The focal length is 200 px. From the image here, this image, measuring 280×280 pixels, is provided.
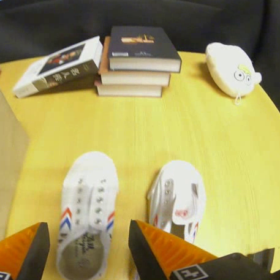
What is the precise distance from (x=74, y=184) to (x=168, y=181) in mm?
141

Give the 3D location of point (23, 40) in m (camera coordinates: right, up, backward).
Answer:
(-0.461, 0.498, -0.647)

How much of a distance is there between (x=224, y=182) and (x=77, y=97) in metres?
0.422

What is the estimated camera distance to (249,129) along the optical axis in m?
0.446

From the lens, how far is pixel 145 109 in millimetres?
478

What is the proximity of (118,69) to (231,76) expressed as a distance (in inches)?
11.97

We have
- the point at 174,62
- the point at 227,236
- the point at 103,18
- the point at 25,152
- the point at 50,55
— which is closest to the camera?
the point at 227,236

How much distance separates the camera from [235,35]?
2.520 feet

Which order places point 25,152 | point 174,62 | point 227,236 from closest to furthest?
point 227,236 < point 25,152 < point 174,62

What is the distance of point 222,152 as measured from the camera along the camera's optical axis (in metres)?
0.398

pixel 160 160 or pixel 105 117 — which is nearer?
pixel 160 160

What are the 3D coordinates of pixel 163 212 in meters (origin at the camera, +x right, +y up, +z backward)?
(0.034, -0.105, -0.244)

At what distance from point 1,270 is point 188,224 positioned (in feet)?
0.645

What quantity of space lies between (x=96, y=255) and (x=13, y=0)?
956 mm

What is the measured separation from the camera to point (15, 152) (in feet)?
1.070

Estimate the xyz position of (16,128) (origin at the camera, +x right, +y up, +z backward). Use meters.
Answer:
(-0.233, 0.027, -0.330)

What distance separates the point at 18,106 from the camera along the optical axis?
0.478 metres

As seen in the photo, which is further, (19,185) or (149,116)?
(149,116)

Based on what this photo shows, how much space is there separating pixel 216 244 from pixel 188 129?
0.275m

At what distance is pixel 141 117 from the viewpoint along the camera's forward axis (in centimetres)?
46.0

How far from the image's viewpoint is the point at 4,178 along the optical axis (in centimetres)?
27.6

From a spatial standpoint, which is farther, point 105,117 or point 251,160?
point 105,117

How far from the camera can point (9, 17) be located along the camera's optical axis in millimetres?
540
